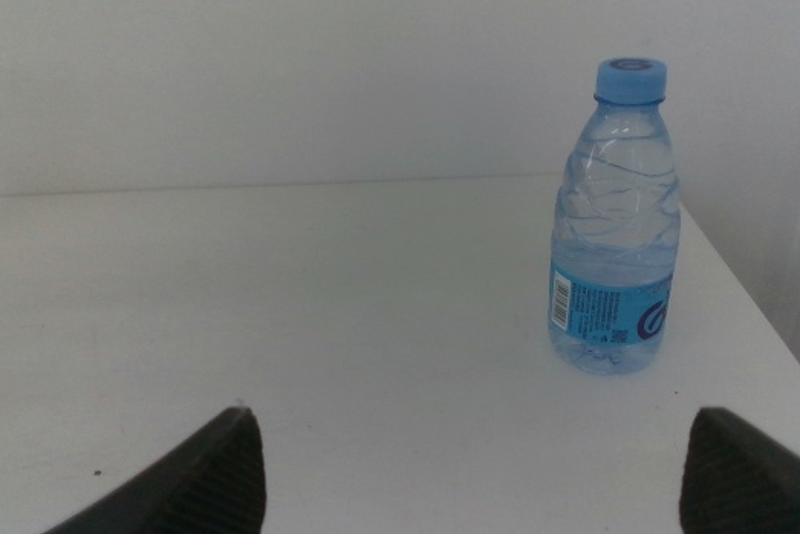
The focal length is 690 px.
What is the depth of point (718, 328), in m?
0.434
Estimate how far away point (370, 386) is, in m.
0.393
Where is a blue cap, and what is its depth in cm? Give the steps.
Pixel: (630, 84)
Edge pixels: (597, 81), (666, 81)
Size in the image = 666 − 597 = 69 px
Real size ≈ 3.0 cm
Depth = focal length × real size / size in the image = 690 × 3.0 / 69 = 30.0 cm
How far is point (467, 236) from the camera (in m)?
0.550
